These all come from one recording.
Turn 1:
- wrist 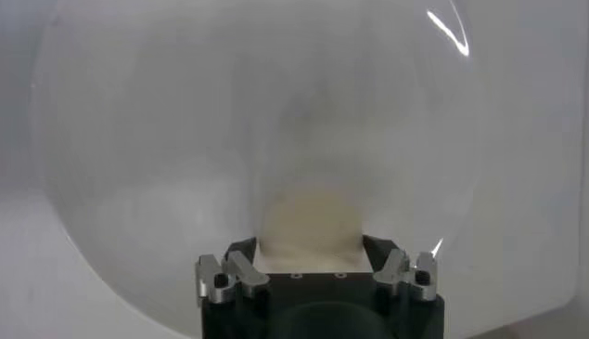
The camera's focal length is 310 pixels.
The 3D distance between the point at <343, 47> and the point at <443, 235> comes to 0.19 metres.
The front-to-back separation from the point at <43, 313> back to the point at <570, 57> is 0.09 metres.
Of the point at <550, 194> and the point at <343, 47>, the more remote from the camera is the point at <550, 194>.
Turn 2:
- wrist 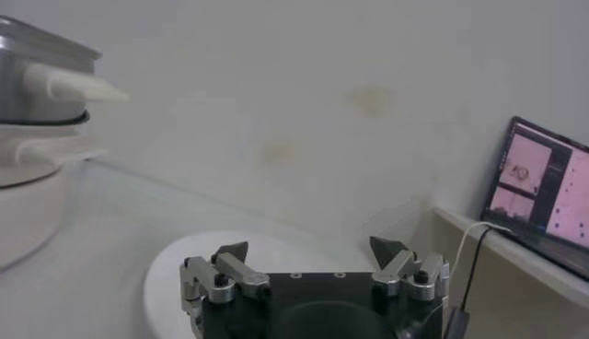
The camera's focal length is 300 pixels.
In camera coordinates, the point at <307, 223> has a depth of 0.69 metres.
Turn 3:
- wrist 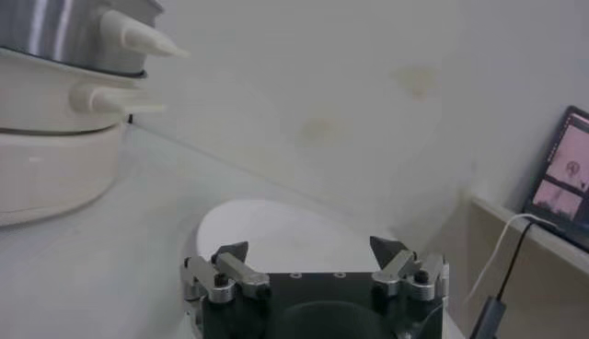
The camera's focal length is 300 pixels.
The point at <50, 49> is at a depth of 0.21 metres.
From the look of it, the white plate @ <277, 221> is 0.46 metres from the camera.
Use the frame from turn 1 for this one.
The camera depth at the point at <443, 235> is 0.27 metres.
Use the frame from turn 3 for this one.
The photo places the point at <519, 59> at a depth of 0.62 metres.
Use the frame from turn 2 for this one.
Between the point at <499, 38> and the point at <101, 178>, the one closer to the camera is the point at <101, 178>.
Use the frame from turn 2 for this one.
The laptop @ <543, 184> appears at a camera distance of 0.72 metres.
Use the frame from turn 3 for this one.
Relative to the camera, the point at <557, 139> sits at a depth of 0.66 metres.
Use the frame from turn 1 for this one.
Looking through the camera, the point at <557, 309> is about 0.33 metres away.
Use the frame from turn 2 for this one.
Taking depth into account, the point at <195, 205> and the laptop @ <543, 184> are 0.80 metres apart.
